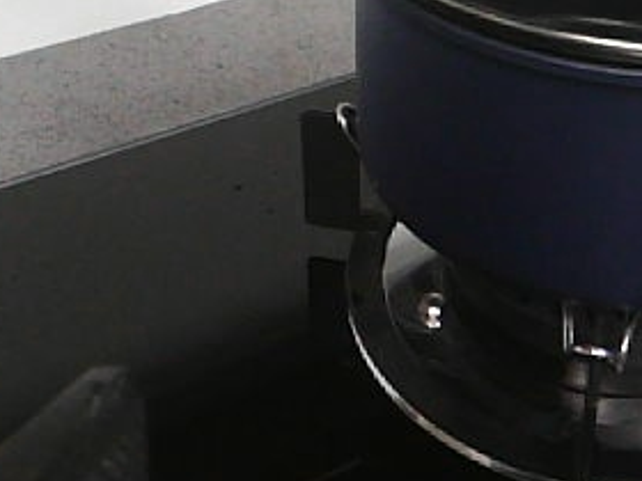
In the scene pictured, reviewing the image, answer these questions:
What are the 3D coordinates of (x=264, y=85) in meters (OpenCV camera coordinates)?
(-0.025, -0.070, 0.510)

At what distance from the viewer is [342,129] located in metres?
0.376

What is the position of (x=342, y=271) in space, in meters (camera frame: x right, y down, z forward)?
(0.008, 0.011, 0.413)

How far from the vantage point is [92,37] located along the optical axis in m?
0.543

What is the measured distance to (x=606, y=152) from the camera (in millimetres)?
264

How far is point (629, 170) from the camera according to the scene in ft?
0.874

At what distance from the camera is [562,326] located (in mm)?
332

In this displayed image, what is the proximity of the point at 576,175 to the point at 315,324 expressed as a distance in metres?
0.146

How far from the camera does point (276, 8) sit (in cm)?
56.4

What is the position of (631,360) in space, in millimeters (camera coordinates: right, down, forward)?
(94, 37, 338)

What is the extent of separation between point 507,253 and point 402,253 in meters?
0.103

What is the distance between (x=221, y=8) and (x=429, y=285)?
23.9cm

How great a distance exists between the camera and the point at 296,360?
1.254 ft

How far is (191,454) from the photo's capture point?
0.355 m

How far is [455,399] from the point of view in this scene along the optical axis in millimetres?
352

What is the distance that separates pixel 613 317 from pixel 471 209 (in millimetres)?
53
